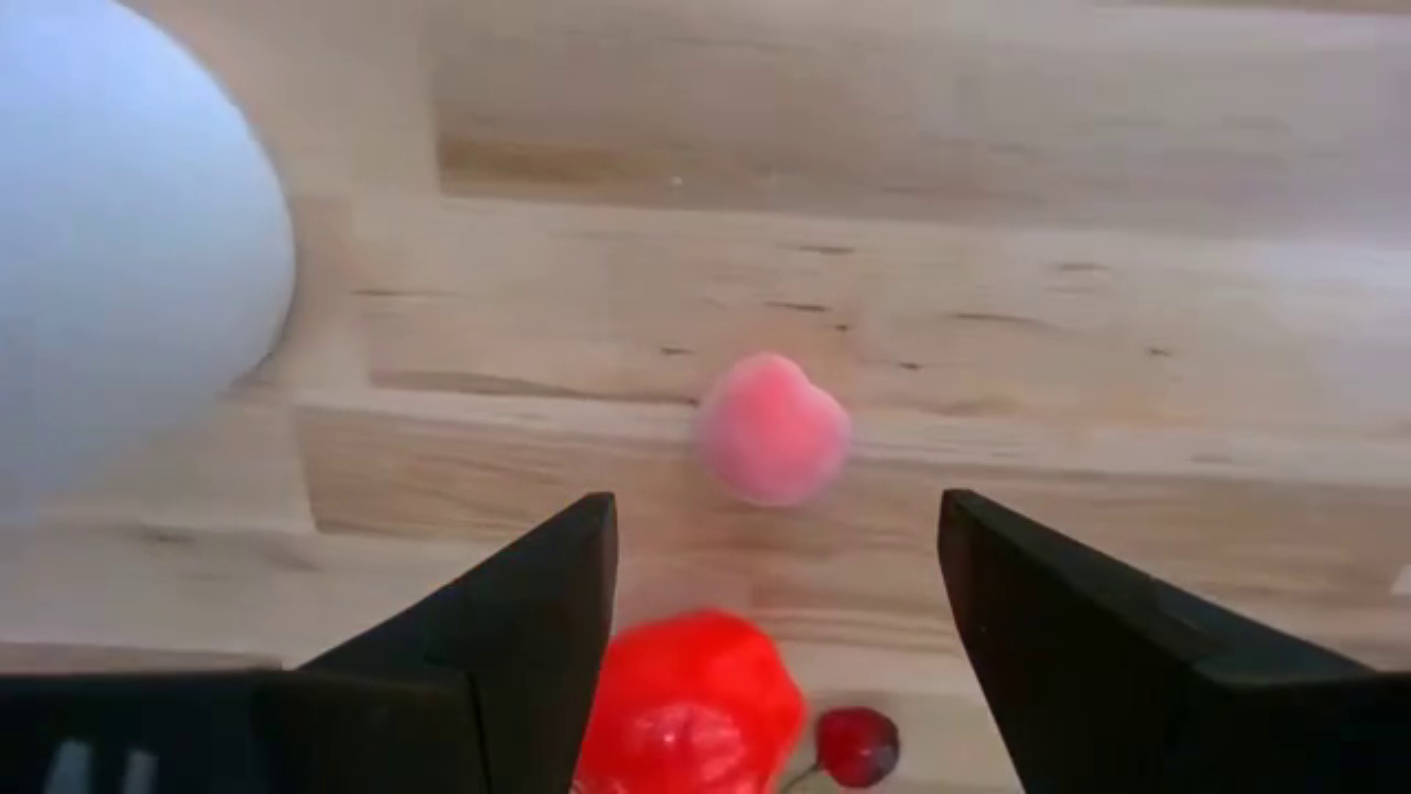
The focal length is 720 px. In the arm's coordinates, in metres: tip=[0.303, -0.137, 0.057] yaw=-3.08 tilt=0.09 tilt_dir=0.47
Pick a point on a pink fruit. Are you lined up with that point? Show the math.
Pink fruit: pixel (777, 426)
Where the gripper would land: (787, 399)
Gap right in the picture: about -0.002 m
Gap up in the picture: about -0.005 m
Picture right, in the arm's axes = (cos(yaw), sin(yaw)) = (cos(-3.08), sin(-3.08)) = (-0.998, -0.062)
Picture up, in the arm's axes = (-sin(yaw), cos(yaw)) = (0.062, -0.998)
Move = gap right * picture right + gap up * picture up = -0.002 * (-0.998, -0.062) + (-0.005) * (0.062, -0.998) = (0.002, 0.005) m
Goal = tip + move = (0.303, -0.137) + (0.002, 0.005) = (0.305, -0.132) m
Length of the move = sqrt(0.002^2 + 0.005^2) = 0.005 m
Lined up (within 0.02 m)? 0.005 < 0.02, so yes
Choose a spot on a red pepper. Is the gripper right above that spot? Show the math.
Red pepper: pixel (697, 704)
Where the gripper would land: (787, 399)
Gap right in the picture: about -0.018 m
Gap up in the picture: about -0.064 m
Picture right, in the arm's axes = (cos(yaw), sin(yaw)) = (cos(-3.08), sin(-3.08)) = (-0.998, -0.062)
Picture up, in the arm's axes = (-sin(yaw), cos(yaw)) = (0.062, -0.998)
Move = gap right * picture right + gap up * picture up = -0.018 * (-0.998, -0.062) + (-0.064) * (0.062, -0.998) = (0.014, 0.065) m
Goal = tip + move = (0.303, -0.137) + (0.014, 0.065) = (0.317, -0.072) m
Length of the move = sqrt(0.014^2 + 0.065^2) = 0.066 m
Lined up (within 0.02 m)? 0.066 >= 0.02, so no
